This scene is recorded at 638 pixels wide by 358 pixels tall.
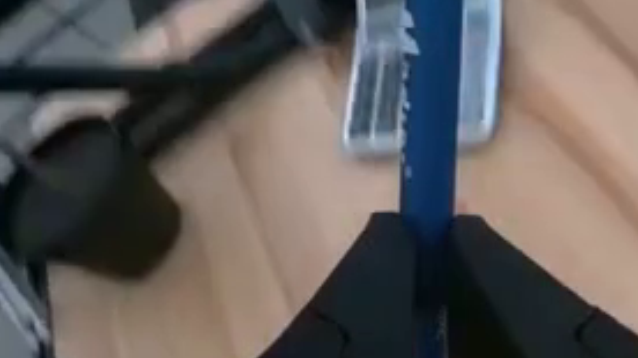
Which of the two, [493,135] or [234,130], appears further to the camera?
[234,130]

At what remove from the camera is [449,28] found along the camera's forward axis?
9.8 centimetres

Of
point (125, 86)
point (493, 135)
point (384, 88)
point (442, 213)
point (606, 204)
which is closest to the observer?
point (442, 213)

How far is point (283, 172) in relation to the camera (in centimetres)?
59.1

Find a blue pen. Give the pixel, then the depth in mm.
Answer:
(431, 63), 98 mm

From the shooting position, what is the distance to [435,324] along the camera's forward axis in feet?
0.352

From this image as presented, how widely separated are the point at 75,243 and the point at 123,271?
0.065 metres

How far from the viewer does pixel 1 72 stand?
0.585 m

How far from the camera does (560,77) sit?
498mm

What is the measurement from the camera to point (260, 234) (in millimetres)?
571

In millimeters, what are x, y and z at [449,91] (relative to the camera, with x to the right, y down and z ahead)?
(18, -12, 100)

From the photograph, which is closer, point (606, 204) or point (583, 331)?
point (583, 331)

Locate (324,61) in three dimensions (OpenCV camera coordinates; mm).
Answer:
(6, -101, 632)

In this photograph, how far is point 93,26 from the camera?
2609mm

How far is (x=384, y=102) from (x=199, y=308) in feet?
0.663

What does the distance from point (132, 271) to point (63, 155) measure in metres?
0.103

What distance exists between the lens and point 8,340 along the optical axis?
2.137 ft

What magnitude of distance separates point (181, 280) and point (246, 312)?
0.076 m
